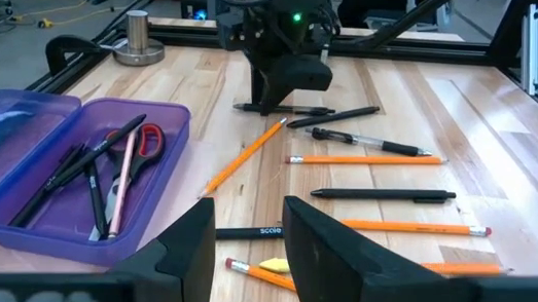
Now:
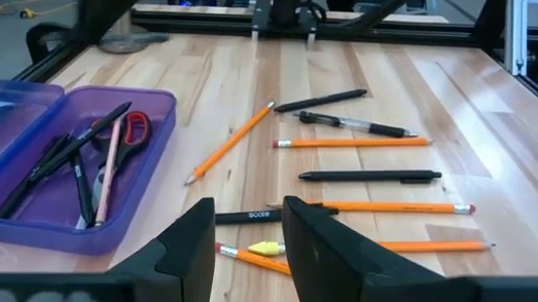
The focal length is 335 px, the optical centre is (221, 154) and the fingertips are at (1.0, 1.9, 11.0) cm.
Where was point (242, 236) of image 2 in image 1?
[254, 252]
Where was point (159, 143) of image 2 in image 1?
[173, 156]
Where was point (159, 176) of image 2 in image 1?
[172, 189]
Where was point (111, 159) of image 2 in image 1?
[125, 171]
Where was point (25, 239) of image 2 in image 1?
[40, 249]
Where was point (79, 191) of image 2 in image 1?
[94, 202]
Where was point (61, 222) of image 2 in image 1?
[75, 233]
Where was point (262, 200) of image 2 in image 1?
[274, 217]
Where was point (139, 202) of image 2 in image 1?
[152, 214]
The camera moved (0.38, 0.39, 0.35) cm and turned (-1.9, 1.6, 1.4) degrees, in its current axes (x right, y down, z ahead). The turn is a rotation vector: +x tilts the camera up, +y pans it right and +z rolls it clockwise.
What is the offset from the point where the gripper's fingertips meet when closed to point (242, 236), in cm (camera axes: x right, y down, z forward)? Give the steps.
Match in image 1: (254, 252)
Lens distortion: small
With the camera's turn undone = (254, 252) rotated by (1.9, -1.6, -1.4) degrees = (247, 239)
Disparity in x = 247 − 242 = 5 px, too small to triangulate
Depth by eye ≈ 29.0 cm
Right of the camera = (x − centre x) × depth / focal length = (242 − 221) × 29.0 / 335 = 1.8 cm
Down from the camera = (y − centre y) × depth / focal length = (236 − 154) × 29.0 / 335 = 7.1 cm
From the fingertips = (right, down, depth) − fingertips = (1.8, 7.1, 29.0) − (1.0, 1.9, 11.0) = (0.8, 5.2, 18.0) cm
Would the fingertips close on that exact spot? no
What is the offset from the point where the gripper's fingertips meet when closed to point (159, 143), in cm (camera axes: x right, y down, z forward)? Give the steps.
Match in image 1: (173, 156)
Lens distortion: small
With the camera's turn undone = (173, 156) rotated by (1.9, -1.6, -1.4) degrees = (163, 146)
Disparity in x = 163 − 159 = 4 px, too small to triangulate
Depth by eye ≈ 34.5 cm
Right of the camera = (x − centre x) × depth / focal length = (159 − 221) × 34.5 / 335 = -6.4 cm
Down from the camera = (y − centre y) × depth / focal length = (143 − 154) × 34.5 / 335 = -1.1 cm
From the fingertips = (right, down, depth) − fingertips = (-6.4, -1.1, 34.5) − (1.0, 1.9, 11.0) = (-7.4, -3.0, 23.5) cm
Would the fingertips close on that exact spot? no
